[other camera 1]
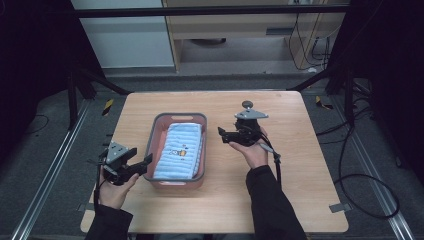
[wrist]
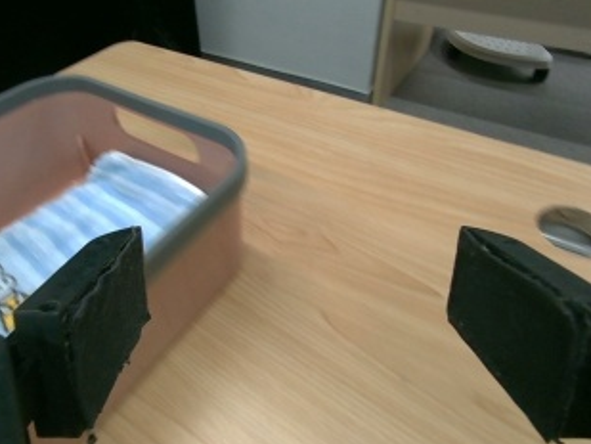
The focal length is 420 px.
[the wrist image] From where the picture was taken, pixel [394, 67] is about 1475 mm away.
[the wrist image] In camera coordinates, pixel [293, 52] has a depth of 1459 mm.
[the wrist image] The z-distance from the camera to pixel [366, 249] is 291 mm.
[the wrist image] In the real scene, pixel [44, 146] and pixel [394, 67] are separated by 1374 mm, point to point.
